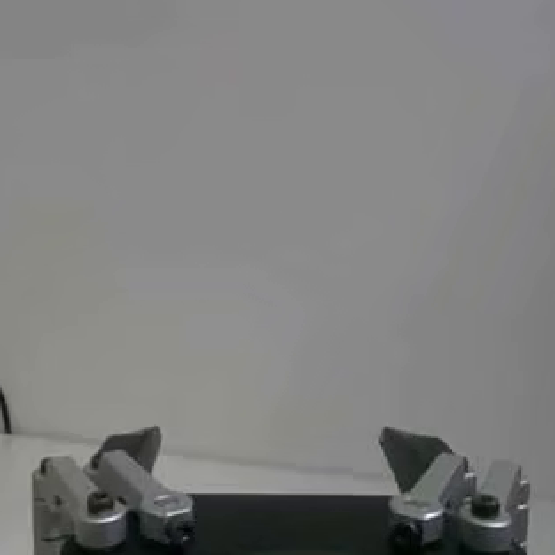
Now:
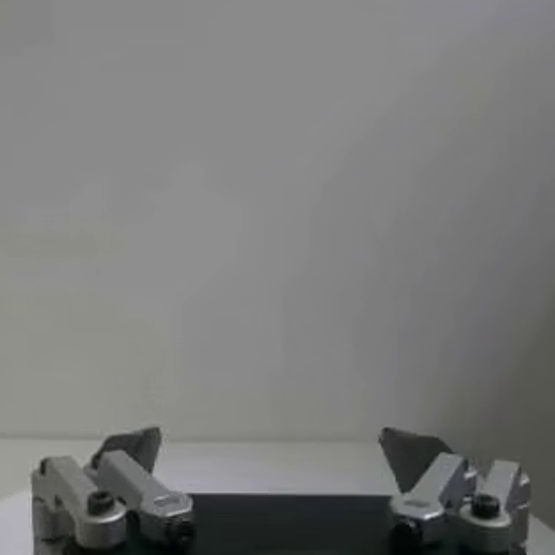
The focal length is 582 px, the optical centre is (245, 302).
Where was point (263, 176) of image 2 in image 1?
[427, 166]
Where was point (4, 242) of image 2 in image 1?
[136, 247]
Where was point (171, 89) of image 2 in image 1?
[314, 64]
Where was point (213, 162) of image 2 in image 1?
[365, 151]
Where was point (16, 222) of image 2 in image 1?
[148, 226]
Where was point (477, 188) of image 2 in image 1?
out of view
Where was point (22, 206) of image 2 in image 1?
[153, 208]
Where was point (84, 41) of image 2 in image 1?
[215, 16]
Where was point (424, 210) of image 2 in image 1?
out of view
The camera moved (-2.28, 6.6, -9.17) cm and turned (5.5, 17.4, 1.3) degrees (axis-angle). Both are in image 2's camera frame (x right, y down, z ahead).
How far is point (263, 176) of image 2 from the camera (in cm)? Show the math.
Same point in image 1: (427, 166)
Lens distortion: small
Without the rotation = (427, 166) rotated by (-5.5, -17.4, -1.3) degrees = (241, 227)
Disparity in y = 227 - 176 = 51 px
Pixels from centre = 227 - 302 = -75 px
Depth = (focal length * move down - pixels from centre * move ahead) / disparity = (582 * 6.6 - (-75) * (-9.17)) / 51 = (3841.2 - 687.75) / 51 = 3153.45 / 51 = 61.8 cm
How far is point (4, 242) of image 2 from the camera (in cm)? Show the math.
Same point in image 1: (136, 247)
Lens distortion: small
Without the rotation = (136, 247) rotated by (-5.5, -17.4, -1.3) degrees = (-64, 305)
Disparity in x = -64 - 4 = -68 px
Pixels from centre = -64 - 245 = -309 px
Depth = (focal length * move right - pixels from centre * move ahead) / disparity = (582 * (-2.28) - (-309) * (-9.17)) / (-68) = (-1326.96 - 2833.53) / (-68) = -4160.49 / (-68) = 61.2 cm
